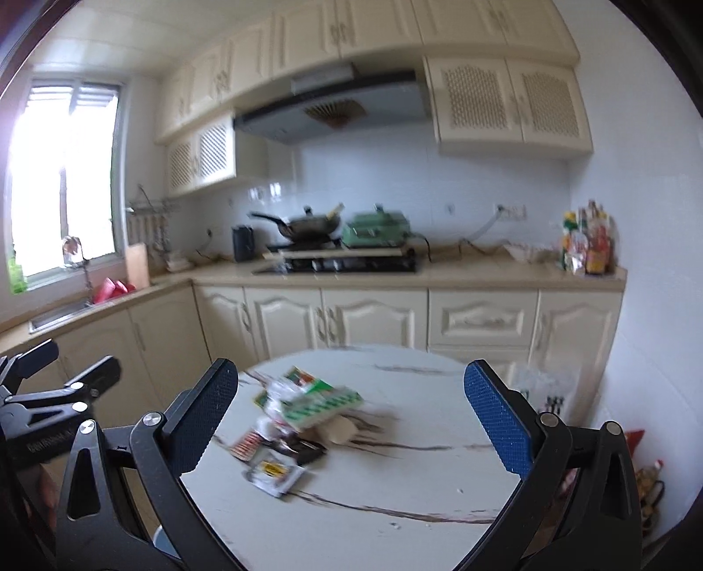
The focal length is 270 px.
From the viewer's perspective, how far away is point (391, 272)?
105.1cm

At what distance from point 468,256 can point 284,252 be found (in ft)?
3.035

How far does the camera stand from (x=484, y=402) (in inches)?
3.46

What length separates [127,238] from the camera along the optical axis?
1.361 metres

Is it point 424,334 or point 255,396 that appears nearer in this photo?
point 255,396

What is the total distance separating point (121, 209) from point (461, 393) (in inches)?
82.18

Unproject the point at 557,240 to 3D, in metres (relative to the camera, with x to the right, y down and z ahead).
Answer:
(1.140, -0.230, 1.137)

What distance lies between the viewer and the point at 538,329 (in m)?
0.828

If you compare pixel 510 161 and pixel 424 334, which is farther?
pixel 510 161

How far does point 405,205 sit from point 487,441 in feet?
4.326

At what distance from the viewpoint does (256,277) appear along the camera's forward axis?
3.872ft

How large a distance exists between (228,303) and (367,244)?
2.483 feet

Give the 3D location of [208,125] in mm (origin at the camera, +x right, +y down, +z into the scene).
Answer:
(-928, -1047, 1406)

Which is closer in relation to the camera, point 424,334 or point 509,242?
point 424,334

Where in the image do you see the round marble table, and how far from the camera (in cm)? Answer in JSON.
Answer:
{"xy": [396, 505], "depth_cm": 24.0}

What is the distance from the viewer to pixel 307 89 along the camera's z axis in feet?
3.509

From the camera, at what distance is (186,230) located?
1.840 meters

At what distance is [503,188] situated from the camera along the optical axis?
124.5 centimetres
